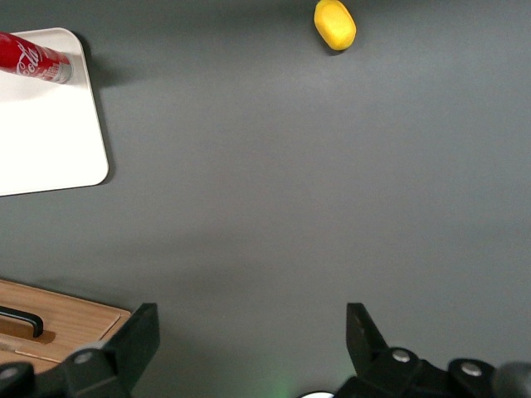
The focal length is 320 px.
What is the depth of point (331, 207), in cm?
60.6
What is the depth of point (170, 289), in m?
0.638
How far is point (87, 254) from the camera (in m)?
0.622
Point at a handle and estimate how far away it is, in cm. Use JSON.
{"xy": [37, 325], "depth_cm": 51.5}
